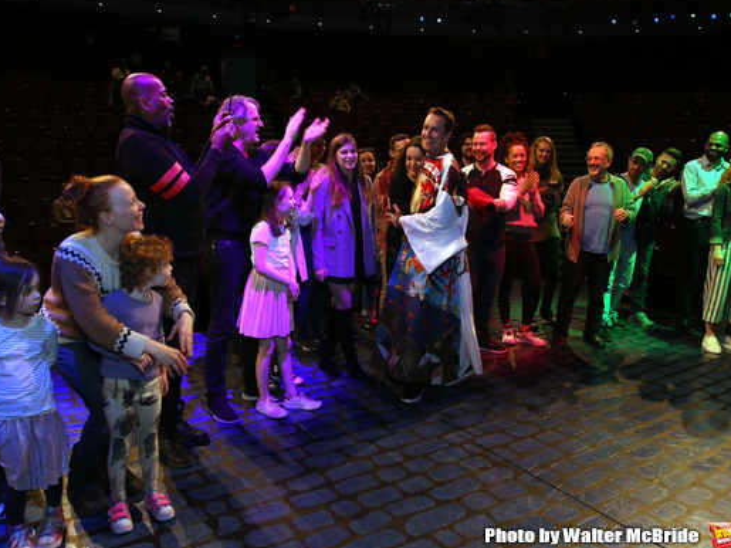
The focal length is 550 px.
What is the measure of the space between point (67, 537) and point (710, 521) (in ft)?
8.80

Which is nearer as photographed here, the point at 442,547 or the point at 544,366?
the point at 442,547

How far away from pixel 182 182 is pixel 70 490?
4.71 feet

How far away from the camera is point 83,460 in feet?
7.51

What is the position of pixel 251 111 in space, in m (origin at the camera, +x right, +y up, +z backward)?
(-0.63, 0.91, -3.06)

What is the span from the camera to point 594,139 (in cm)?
1272

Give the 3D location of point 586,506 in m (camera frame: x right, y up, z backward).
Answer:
(0.99, -1.03, -2.48)

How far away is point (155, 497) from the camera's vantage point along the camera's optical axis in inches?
90.7

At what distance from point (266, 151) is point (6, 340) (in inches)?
72.8

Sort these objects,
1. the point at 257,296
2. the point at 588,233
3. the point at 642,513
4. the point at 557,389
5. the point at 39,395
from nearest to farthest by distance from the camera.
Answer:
the point at 39,395 → the point at 642,513 → the point at 257,296 → the point at 557,389 → the point at 588,233

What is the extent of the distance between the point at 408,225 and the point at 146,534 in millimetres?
2184

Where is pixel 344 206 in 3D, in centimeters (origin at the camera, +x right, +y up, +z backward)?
(-14, 46, -372)

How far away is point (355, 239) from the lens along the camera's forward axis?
3.76 meters

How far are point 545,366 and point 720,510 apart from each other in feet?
5.94

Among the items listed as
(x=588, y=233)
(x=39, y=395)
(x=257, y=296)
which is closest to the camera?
(x=39, y=395)

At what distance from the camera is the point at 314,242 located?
383 cm

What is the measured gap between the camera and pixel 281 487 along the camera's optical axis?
8.43ft

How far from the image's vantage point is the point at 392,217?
3746mm

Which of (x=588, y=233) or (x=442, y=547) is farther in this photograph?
(x=588, y=233)

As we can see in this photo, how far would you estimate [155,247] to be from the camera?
2.17m

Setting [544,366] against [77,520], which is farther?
[544,366]

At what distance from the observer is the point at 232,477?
8.65 ft

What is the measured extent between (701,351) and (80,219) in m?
4.76
